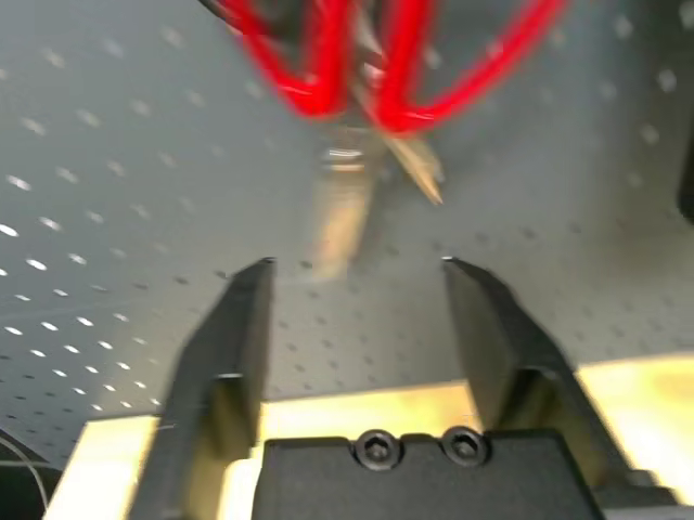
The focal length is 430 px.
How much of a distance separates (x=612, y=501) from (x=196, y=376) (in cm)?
8.0

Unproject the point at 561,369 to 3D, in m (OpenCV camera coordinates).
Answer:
(0.046, 0.023, 0.091)

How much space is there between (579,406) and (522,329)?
0.072 ft

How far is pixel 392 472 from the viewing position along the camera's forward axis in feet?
0.220

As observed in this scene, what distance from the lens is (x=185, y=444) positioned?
77 mm

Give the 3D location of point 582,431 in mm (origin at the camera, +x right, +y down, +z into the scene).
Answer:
(46, 33, 82)

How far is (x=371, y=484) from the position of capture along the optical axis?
65 mm

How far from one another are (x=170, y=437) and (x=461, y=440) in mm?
53

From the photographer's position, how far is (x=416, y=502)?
0.063 meters

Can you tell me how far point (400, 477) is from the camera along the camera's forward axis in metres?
0.066

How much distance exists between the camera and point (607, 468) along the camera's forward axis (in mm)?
75

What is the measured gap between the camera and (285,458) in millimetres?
70

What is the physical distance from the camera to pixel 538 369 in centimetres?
9.1

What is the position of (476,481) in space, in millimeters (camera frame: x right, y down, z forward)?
(20, 34, 66)

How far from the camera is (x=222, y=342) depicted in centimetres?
9.9
